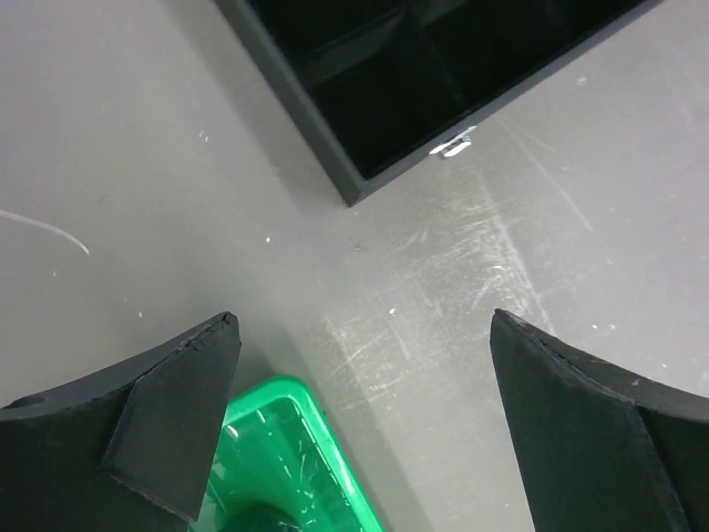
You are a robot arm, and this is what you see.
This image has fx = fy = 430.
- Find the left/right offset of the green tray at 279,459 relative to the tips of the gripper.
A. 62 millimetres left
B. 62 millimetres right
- A
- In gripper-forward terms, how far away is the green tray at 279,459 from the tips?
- 16 millimetres
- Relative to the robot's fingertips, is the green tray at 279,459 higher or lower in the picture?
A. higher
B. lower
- B
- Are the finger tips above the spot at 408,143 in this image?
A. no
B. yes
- A
